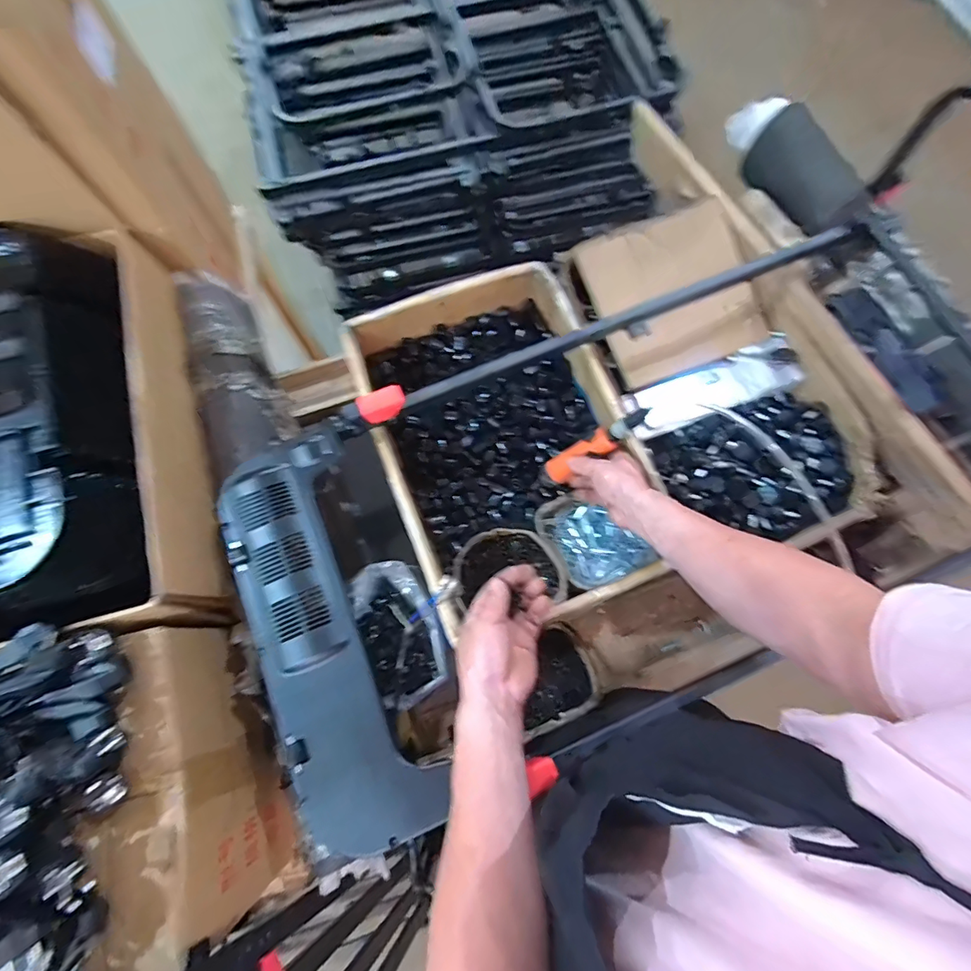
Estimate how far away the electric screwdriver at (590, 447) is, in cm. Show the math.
Opposite edges: (548, 478), (648, 409)
Real size parallel to the image plane ≈ 17.9 cm
Size in the image = sqrt((648 - 548)^2 + (478 - 409)^2) = 121 px
Focal length ≈ 480 px
Distance from the camera = focal length * real size / size in the image = 480 * 17.9 / 121 = 71.0 cm
